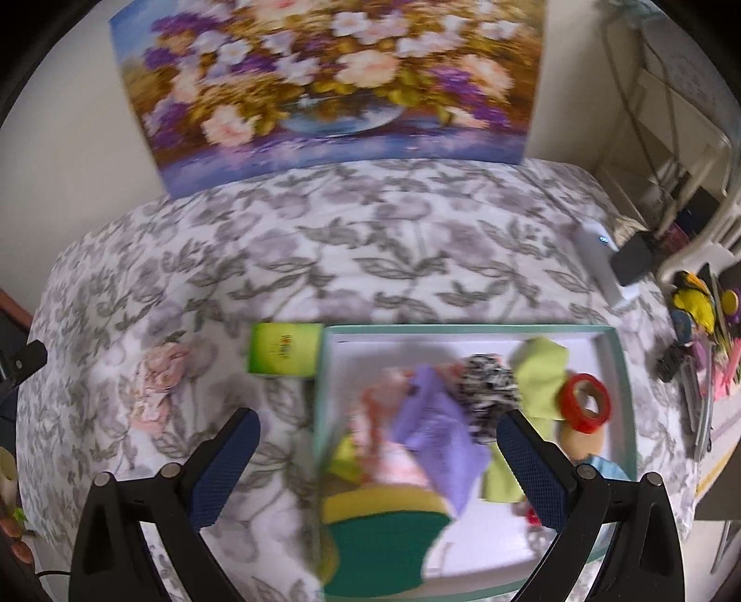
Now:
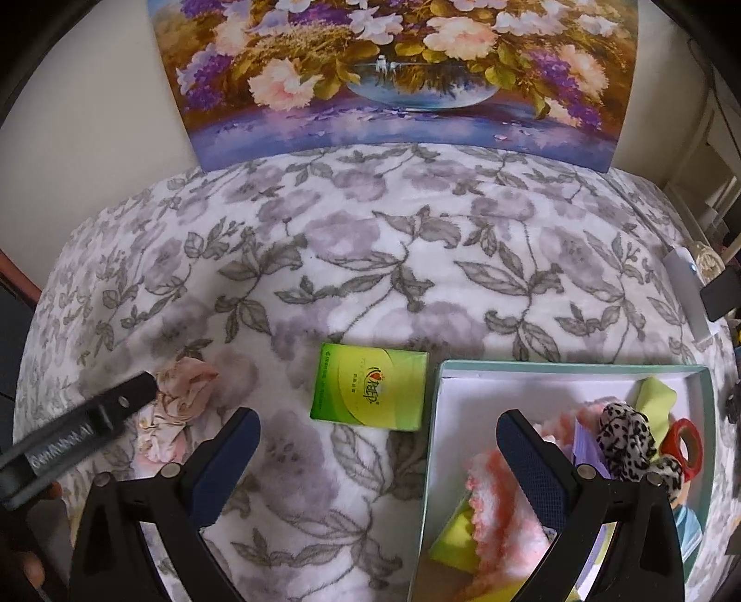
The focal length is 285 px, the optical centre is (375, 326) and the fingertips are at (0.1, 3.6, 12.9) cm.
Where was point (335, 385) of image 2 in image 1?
[262, 349]
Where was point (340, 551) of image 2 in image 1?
[273, 475]
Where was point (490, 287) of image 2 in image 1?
[380, 275]
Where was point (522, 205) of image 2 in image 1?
[419, 206]
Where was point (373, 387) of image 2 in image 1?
[284, 348]
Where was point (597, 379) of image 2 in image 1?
[472, 338]
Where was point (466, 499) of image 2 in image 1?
[350, 424]
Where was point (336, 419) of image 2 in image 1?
[264, 373]
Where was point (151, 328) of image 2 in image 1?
[140, 327]
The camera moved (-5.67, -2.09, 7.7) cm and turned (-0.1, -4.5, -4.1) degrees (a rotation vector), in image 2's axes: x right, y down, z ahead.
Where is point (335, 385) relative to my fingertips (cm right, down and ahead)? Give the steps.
Match in image 1: (262, 349)
Lens distortion: too large to triangulate
Depth by eye ≈ 15.7 cm
Right of the camera = (x - centre x) × depth / focal length = (335 - 375) × 15.7 / 285 = -2.2 cm
Down from the camera = (y - centre y) × depth / focal length = (385 - 326) × 15.7 / 285 = 3.3 cm
From the fingertips = (right, down, depth) - fingertips = (-2.2, 3.3, 15.7) - (0.1, 3.6, 12.9) = (-2.3, -0.3, 2.8) cm
Would the fingertips close on that exact spot? no
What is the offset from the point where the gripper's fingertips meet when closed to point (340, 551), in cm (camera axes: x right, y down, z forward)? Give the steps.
Match in image 1: (273, 475)
Lens distortion: too large to triangulate
Depth by eye ≈ 13.6 cm
Right of the camera ≈ -2.2 cm
Down from the camera ≈ 14.1 cm
From the fingertips = (right, down, depth) - fingertips = (-2.2, 14.1, 13.6) - (0.1, 3.6, 12.9) = (-2.3, 10.5, 0.7) cm
Would the fingertips close on that exact spot? no
